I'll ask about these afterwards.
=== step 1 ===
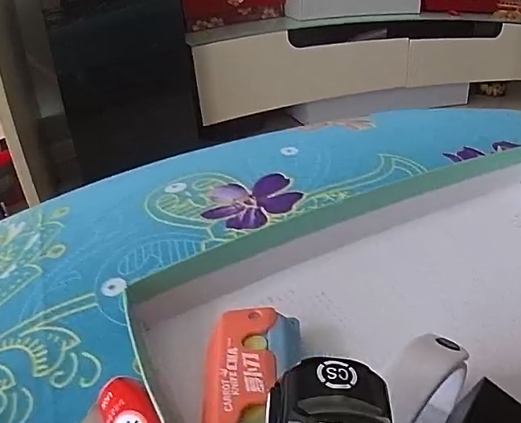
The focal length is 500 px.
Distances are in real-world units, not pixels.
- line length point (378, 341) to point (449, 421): 7.5 cm
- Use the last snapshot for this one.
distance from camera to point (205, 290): 25.7 cm
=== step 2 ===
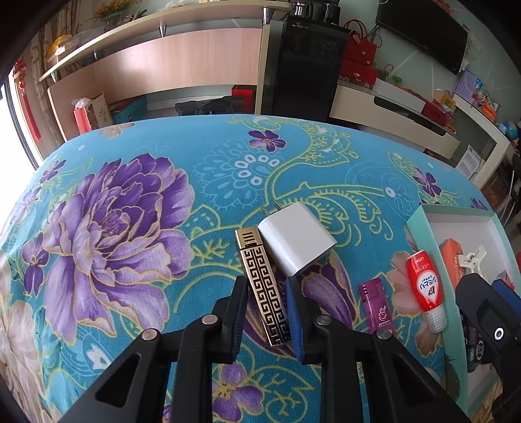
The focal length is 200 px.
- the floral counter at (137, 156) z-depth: 19.7 cm
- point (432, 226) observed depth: 17.6 cm
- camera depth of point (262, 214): 16.5 cm
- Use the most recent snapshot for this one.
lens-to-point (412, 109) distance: 91.3 cm
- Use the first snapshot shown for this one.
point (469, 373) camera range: 19.7 cm
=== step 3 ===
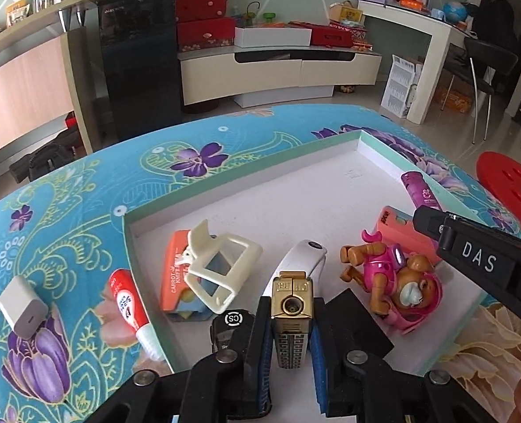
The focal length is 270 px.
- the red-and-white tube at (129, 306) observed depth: 16.6 cm
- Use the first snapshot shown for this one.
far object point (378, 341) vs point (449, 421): Point (378, 341)
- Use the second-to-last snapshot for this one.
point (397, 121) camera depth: 97.9 cm
